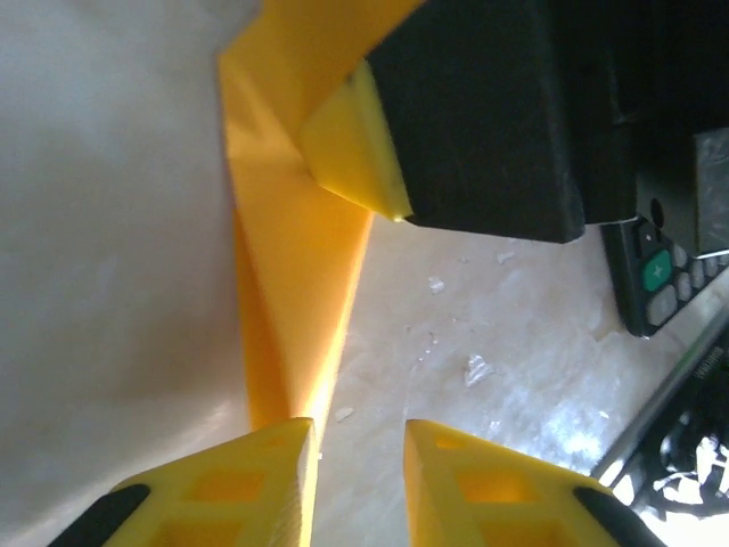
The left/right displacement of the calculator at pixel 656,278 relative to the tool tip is 6.1 inches right.
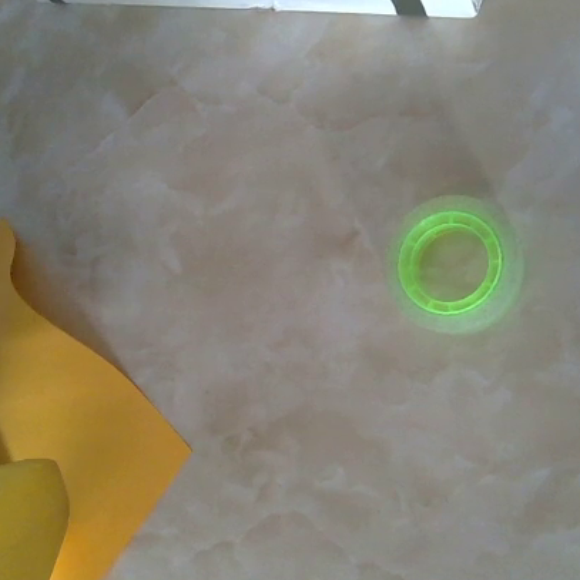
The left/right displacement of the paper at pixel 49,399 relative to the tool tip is 5.5 inches left.
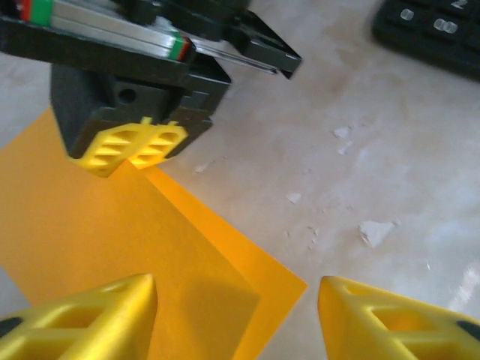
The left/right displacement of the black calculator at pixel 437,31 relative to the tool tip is 4.4 inches right.
